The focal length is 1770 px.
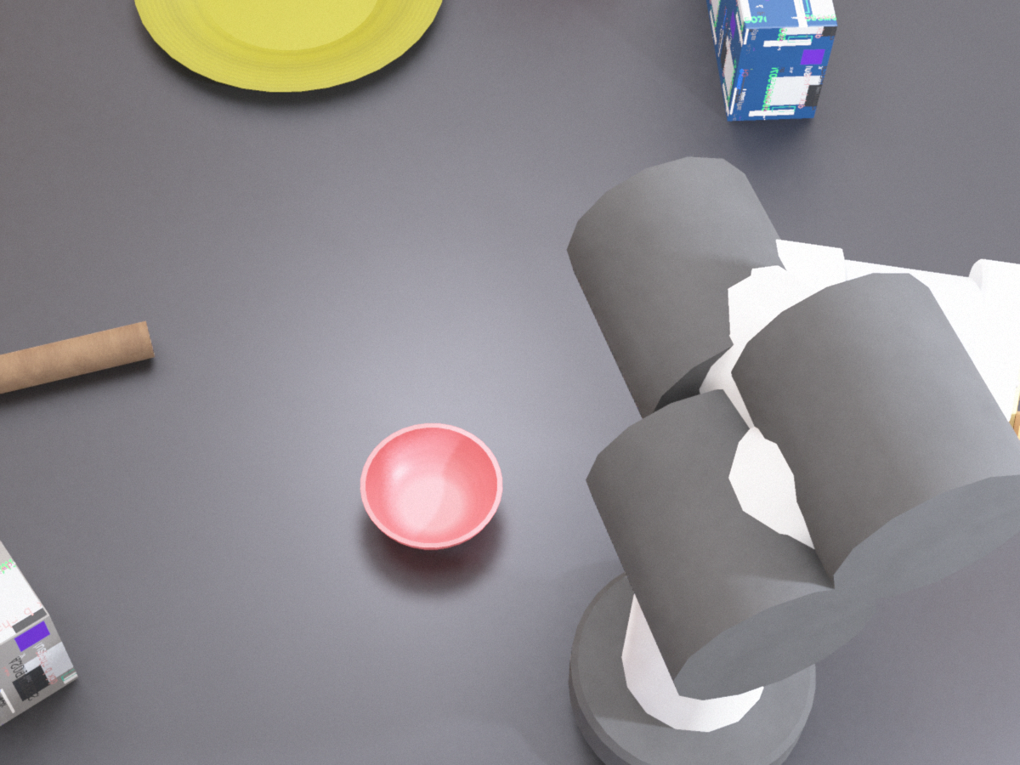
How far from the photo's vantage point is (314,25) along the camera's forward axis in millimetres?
1340

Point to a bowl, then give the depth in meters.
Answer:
(431, 486), 1.132 meters

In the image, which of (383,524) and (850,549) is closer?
(850,549)

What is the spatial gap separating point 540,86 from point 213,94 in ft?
0.79

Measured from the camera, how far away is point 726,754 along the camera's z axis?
100.9cm

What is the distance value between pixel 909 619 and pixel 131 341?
529 millimetres

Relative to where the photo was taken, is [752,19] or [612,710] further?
[752,19]

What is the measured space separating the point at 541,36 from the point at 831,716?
0.57 meters

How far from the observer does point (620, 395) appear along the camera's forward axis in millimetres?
1176

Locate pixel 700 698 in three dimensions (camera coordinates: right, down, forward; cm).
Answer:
(9.8, 16.1, 90.4)

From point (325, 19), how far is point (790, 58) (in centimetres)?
35.4

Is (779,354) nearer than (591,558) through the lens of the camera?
Yes

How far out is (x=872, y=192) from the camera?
1.27 meters

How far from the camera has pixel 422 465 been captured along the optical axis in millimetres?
1137

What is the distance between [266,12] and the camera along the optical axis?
1347mm

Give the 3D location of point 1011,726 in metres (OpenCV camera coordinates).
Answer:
(0.300, 0.206, 1.059)

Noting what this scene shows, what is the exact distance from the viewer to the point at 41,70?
1315 mm

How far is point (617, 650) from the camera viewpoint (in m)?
1.04
